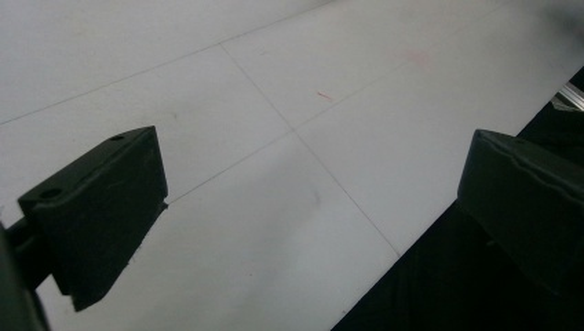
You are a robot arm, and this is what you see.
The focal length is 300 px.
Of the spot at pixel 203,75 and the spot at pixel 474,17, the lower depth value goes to the spot at pixel 203,75.
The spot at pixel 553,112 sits 28.7 centimeters from the camera.
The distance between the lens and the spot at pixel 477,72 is 28.3 centimeters.
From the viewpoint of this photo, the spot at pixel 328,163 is 20.3 centimeters away.
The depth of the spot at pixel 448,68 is 27.6 centimeters.
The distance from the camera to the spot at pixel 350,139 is 21.6 centimeters.
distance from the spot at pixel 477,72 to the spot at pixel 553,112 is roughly 8.5 centimeters
